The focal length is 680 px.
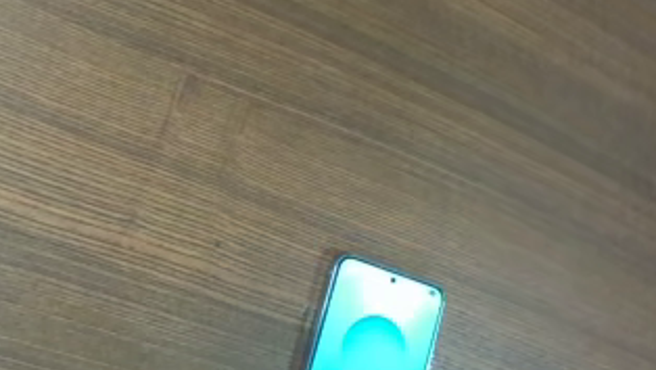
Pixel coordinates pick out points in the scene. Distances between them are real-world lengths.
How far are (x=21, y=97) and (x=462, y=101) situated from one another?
0.254 metres

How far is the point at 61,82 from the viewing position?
311mm

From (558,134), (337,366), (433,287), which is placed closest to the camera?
(337,366)

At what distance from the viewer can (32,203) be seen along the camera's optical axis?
0.300 metres

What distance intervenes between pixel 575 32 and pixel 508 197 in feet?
0.408

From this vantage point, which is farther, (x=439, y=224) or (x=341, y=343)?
(x=439, y=224)

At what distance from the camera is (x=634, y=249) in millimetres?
479

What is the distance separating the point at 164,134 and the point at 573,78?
10.87 inches

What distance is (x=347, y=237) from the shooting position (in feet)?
1.243

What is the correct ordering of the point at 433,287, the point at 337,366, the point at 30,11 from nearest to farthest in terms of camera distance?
the point at 30,11, the point at 337,366, the point at 433,287

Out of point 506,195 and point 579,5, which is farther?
point 579,5

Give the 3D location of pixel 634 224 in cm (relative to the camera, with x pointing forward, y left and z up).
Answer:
(48.1, -19.7, -2.6)

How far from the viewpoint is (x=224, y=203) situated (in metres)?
0.347

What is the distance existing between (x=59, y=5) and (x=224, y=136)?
10.5cm

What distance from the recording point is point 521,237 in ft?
1.431

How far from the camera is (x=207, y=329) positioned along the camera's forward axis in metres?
0.337

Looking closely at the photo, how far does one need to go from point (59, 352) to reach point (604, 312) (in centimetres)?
33.8

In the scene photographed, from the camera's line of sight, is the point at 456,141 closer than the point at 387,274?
No

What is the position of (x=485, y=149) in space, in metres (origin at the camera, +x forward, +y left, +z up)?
(0.429, -0.092, 0.021)

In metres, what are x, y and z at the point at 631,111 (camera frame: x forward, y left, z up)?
(0.489, -0.199, 0.049)

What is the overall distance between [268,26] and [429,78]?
104 mm

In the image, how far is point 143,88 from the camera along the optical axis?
0.330 m

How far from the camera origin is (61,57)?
312 millimetres
